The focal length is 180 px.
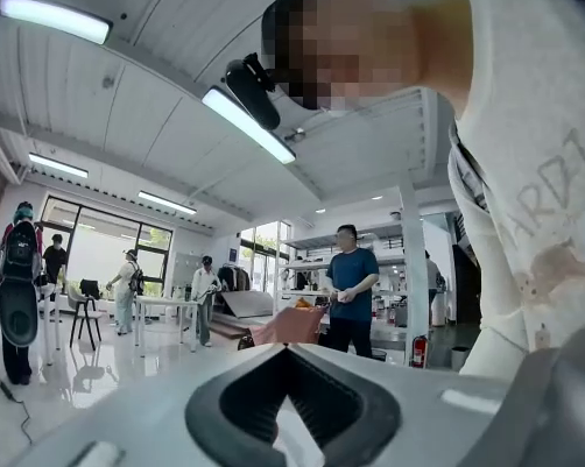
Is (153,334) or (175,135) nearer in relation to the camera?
(175,135)

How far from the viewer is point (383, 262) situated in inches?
85.09

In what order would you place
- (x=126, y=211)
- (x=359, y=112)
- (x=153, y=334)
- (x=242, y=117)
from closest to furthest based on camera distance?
(x=242, y=117)
(x=359, y=112)
(x=153, y=334)
(x=126, y=211)

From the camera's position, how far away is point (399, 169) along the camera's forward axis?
2556 millimetres

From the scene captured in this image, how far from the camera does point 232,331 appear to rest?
3.120m

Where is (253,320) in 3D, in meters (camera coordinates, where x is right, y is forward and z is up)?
(-0.880, 3.598, -1.975)

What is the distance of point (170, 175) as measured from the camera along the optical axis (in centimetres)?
272.6

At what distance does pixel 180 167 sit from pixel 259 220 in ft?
7.215

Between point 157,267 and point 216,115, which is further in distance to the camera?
point 157,267

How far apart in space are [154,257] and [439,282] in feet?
23.686

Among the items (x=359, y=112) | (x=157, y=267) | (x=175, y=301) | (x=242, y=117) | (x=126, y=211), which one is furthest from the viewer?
(x=157, y=267)

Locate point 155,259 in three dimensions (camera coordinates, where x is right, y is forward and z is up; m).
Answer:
(-3.795, 4.047, -0.622)

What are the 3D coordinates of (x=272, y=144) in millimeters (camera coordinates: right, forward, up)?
(-214, 1844, 977)

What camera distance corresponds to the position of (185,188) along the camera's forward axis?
3035 mm

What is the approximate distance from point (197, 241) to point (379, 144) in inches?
202.79

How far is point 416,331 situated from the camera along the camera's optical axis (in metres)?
1.792

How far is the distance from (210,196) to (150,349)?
3.043 metres

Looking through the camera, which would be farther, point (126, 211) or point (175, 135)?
point (126, 211)

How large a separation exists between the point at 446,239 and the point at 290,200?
3.783 m

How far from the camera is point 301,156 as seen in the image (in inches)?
98.18

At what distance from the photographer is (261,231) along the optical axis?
20.891 feet

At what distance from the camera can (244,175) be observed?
2.912 metres

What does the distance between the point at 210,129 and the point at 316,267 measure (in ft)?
7.850
